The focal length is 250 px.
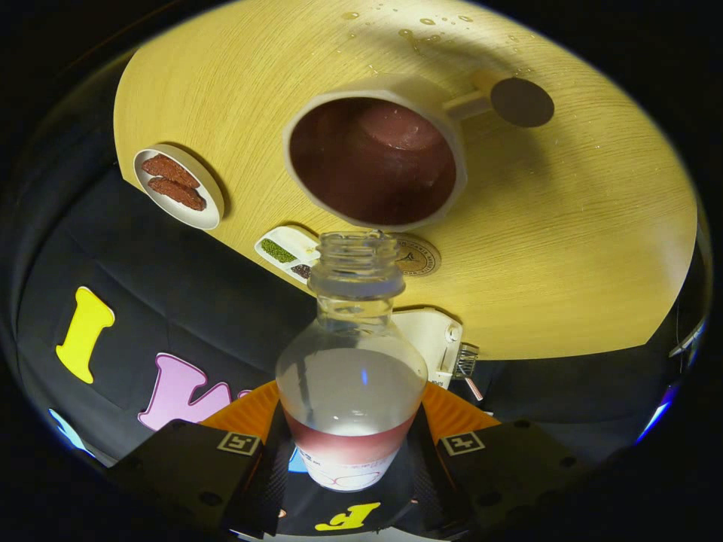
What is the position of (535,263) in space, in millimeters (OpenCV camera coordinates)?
(209, -13, 244)

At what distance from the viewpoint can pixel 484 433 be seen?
0.212 feet

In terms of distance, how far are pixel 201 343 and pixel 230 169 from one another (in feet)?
1.564

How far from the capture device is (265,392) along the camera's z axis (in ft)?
0.354

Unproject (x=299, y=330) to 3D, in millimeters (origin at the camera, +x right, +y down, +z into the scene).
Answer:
(-167, 184, 631)

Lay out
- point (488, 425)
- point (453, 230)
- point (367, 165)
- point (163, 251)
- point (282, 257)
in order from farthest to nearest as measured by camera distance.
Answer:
point (163, 251) > point (282, 257) > point (453, 230) > point (367, 165) > point (488, 425)

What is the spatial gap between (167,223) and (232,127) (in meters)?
0.494

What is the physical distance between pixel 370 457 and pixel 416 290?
0.352 meters

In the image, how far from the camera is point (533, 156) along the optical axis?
132mm

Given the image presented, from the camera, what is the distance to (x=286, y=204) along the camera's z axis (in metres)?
0.307

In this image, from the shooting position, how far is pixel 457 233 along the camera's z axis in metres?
0.257

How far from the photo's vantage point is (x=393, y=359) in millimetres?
89

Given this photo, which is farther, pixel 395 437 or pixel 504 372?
pixel 504 372

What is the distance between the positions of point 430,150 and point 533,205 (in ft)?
0.367

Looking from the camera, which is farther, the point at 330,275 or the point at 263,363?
the point at 263,363

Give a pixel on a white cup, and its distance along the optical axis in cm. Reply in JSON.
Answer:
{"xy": [375, 159], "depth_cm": 16.1}

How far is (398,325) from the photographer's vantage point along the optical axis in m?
0.418

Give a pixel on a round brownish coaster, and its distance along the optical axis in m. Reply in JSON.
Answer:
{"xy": [417, 256], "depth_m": 0.309}

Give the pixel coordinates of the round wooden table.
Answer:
[581, 241]

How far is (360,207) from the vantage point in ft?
0.467
